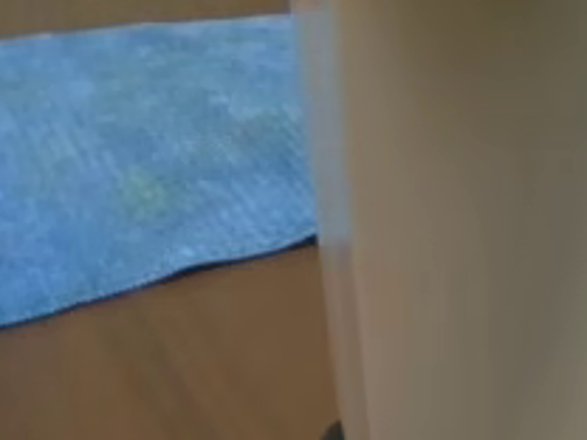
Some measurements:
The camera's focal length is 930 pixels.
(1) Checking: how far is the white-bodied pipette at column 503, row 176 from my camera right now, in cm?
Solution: Roughly 5.4 cm from the viewpoint.
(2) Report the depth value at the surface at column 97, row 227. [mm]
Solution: I'd estimate 459 mm.
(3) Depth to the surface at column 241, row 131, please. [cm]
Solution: Around 54.5 cm.
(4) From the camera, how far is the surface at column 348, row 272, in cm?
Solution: About 6.4 cm from the camera.
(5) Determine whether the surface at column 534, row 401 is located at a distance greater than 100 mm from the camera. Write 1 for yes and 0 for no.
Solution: 0
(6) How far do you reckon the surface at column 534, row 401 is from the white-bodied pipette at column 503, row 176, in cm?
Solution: It's about 1.7 cm.
